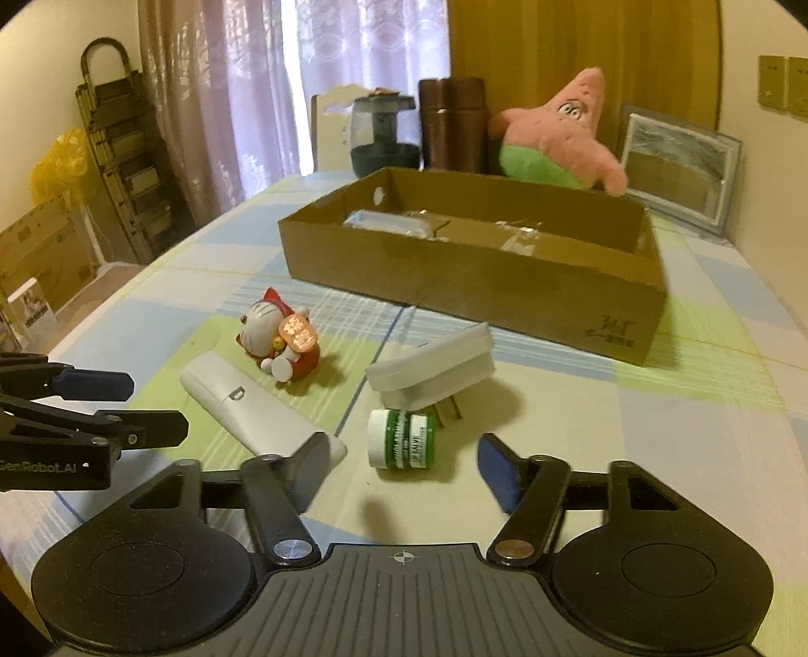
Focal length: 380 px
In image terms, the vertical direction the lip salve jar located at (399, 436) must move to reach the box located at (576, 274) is up.
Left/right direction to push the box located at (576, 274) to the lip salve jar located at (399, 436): left.
